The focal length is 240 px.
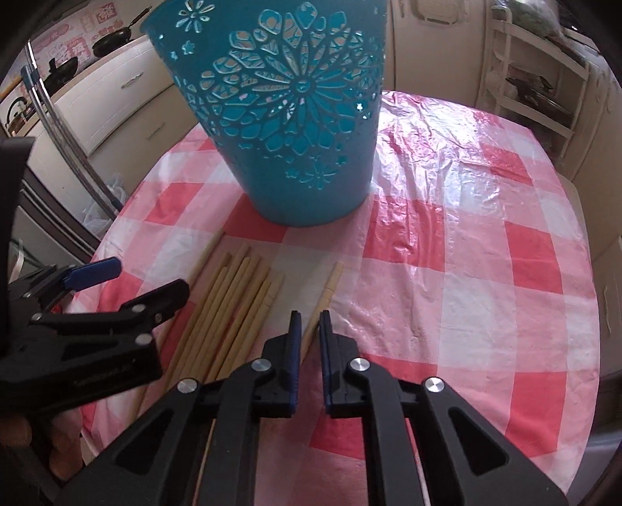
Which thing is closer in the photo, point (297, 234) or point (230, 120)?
point (230, 120)

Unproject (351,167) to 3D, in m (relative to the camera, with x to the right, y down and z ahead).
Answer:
(0.025, -0.057, 0.135)

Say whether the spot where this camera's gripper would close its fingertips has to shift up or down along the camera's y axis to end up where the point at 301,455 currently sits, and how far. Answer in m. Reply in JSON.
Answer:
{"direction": "down", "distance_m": 0.066}

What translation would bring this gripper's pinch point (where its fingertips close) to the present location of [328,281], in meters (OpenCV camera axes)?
(0.010, -0.024, 0.019)

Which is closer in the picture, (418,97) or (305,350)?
(305,350)

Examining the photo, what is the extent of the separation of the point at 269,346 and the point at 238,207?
13.8cm

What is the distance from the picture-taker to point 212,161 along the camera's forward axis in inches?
9.60

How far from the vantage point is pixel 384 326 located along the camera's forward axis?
12.7 centimetres

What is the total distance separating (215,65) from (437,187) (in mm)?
180

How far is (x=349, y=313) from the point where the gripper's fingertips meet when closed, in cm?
2.3

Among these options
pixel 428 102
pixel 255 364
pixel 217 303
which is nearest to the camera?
pixel 255 364

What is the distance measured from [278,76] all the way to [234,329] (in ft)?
0.452

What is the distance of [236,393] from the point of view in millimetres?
65

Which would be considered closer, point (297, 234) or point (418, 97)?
point (297, 234)

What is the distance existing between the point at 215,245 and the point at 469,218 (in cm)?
20.0

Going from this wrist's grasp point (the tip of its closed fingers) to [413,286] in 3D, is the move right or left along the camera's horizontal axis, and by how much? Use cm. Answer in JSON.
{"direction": "right", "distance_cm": 6.1}

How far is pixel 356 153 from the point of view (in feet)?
0.419

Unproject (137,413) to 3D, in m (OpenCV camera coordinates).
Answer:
(-0.128, 0.112, 0.114)

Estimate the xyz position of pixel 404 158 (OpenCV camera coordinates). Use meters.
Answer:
(0.087, -0.095, 0.196)

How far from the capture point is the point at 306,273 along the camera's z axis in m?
0.154

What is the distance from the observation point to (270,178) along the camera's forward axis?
13.2cm

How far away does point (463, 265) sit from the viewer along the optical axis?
0.136 metres

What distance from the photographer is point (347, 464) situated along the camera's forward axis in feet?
0.294

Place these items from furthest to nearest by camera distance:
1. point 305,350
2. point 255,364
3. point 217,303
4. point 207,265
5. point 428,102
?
point 428,102, point 207,265, point 217,303, point 305,350, point 255,364

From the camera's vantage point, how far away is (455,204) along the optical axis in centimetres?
16.1

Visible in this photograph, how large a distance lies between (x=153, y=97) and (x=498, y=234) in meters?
1.446
